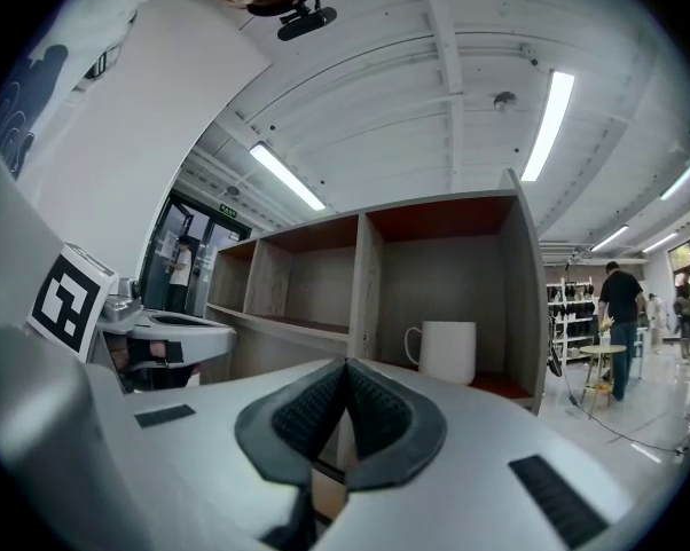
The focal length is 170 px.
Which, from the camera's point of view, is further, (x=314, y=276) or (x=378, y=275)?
(x=314, y=276)

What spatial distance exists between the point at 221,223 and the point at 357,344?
384.3cm

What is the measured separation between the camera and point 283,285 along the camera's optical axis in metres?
0.51

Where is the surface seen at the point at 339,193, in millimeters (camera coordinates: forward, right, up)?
(2547, -83, 1290)

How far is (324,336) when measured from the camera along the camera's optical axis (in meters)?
0.27

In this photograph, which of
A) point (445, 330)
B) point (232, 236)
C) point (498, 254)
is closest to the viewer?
point (445, 330)

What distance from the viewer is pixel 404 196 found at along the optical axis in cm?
243.2

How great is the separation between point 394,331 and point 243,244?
498 millimetres

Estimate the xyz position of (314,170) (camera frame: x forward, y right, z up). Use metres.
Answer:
(2.108, -0.415, 1.425)

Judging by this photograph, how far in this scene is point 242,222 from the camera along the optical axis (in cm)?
329.4

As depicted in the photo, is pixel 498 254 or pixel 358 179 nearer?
pixel 498 254

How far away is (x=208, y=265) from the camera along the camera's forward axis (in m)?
2.81

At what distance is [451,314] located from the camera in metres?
0.30

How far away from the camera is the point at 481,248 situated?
11.48 inches

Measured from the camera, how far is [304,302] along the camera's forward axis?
481 mm

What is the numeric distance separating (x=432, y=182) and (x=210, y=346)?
268.7 centimetres

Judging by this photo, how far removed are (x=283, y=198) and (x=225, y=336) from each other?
3.09 meters

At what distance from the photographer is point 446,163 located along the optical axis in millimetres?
1690

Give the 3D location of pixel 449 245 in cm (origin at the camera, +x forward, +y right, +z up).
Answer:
(32.6, 21.9, 6.2)

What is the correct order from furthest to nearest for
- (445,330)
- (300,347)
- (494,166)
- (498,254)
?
(494,166) → (300,347) → (498,254) → (445,330)

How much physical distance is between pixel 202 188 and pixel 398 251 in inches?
138.23

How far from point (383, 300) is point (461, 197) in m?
0.25

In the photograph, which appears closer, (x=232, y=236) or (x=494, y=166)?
(x=494, y=166)
